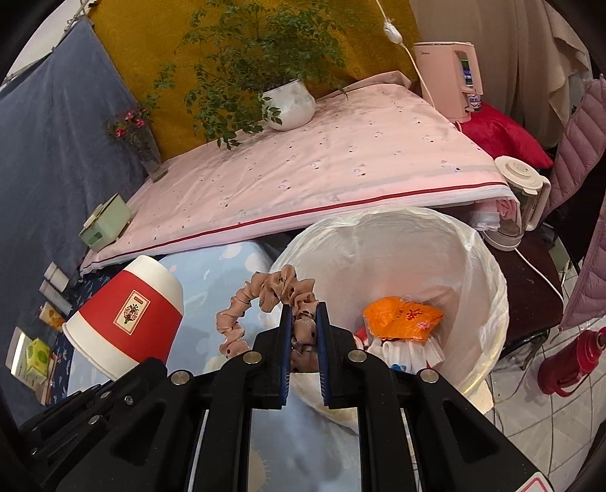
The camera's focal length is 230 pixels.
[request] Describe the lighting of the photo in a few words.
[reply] Fairly bright indoor lighting
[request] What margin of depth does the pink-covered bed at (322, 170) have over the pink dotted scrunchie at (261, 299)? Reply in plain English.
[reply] Roughly 24.6 centimetres.
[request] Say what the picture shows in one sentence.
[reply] A black gripper holds a brownish-pink scrunchie near a bin lined with a white bag, with a red and white paper cup to the left and a pink cloth-covered surface with a leafy potted plant behind.
